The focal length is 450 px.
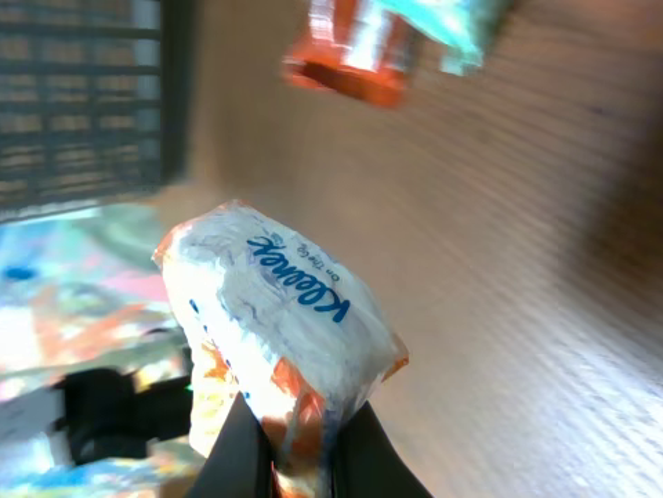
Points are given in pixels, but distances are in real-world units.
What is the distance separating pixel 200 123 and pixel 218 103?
0.074m

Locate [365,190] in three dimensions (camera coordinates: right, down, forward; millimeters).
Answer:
(16, -29, 227)

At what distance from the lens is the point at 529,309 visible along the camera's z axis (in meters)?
0.153

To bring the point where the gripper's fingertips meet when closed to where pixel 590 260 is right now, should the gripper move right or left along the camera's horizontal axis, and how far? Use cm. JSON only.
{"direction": "right", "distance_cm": 8.3}

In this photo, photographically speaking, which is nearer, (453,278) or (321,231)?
(453,278)

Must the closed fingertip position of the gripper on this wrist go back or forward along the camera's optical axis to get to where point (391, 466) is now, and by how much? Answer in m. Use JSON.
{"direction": "back", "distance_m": 0.035}

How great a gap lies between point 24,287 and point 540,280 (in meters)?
1.032

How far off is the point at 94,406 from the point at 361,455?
439 millimetres

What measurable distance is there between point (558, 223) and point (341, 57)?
0.105m

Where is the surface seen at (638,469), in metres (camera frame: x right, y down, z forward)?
(0.083, 0.060, 0.130)

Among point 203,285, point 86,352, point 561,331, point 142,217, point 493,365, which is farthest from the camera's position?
point 86,352

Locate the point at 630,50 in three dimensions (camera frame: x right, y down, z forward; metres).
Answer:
(0.075, -0.050, 0.119)

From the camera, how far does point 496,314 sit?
0.541 ft

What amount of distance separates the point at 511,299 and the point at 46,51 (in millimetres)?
455

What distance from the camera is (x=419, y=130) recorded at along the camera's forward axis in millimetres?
188

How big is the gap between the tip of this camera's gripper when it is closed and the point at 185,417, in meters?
0.424

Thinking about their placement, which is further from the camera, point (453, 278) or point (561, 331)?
point (453, 278)

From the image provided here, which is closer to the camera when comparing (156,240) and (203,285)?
(203,285)

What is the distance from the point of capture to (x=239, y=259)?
0.290 ft

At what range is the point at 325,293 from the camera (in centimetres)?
8.6

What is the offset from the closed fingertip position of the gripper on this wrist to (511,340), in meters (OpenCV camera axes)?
(0.071, -0.003, 0.066)

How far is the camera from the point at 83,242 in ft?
2.978

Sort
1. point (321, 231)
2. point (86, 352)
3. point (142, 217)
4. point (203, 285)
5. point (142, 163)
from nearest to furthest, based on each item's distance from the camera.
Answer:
point (203, 285) < point (321, 231) < point (142, 163) < point (142, 217) < point (86, 352)

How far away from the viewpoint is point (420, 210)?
193 mm

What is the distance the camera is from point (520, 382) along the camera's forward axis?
0.523ft

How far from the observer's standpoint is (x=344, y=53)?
0.183 meters
